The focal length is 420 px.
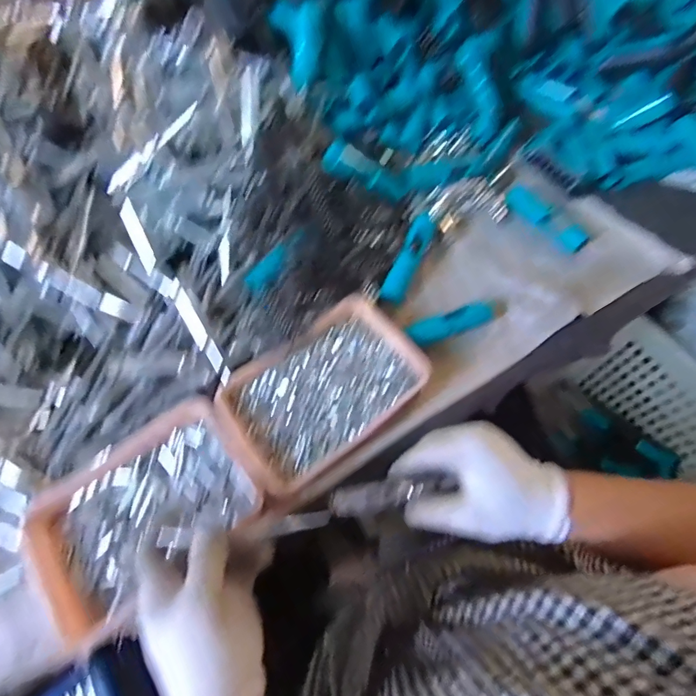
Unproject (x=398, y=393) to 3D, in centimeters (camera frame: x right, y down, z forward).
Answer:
(5.4, 4.9, 44.8)

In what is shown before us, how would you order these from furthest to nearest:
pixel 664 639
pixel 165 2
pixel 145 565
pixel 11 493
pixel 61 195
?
1. pixel 165 2
2. pixel 61 195
3. pixel 11 493
4. pixel 145 565
5. pixel 664 639

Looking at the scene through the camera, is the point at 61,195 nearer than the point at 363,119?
Yes

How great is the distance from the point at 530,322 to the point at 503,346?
0.047m

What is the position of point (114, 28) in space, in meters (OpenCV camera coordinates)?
(-0.277, -0.379, 0.497)

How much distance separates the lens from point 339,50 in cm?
57.2

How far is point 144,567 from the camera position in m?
0.307

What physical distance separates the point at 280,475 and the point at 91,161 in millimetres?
414

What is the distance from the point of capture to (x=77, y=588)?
381 millimetres

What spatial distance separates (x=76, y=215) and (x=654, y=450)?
1.077m

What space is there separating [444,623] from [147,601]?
0.227 m

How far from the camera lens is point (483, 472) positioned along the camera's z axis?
33.5 centimetres

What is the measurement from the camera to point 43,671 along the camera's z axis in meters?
0.364

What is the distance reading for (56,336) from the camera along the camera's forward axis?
0.496 meters

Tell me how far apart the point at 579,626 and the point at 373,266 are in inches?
15.91

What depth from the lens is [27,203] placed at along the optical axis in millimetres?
432

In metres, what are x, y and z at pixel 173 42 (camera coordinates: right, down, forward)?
(-0.206, -0.362, 0.496)

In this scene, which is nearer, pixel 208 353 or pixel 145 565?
pixel 145 565

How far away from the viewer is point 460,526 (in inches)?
12.78

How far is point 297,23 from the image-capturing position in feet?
1.724

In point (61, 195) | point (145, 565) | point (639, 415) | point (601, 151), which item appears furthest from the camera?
point (639, 415)

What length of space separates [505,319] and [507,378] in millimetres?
73

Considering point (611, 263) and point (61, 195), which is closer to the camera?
point (61, 195)
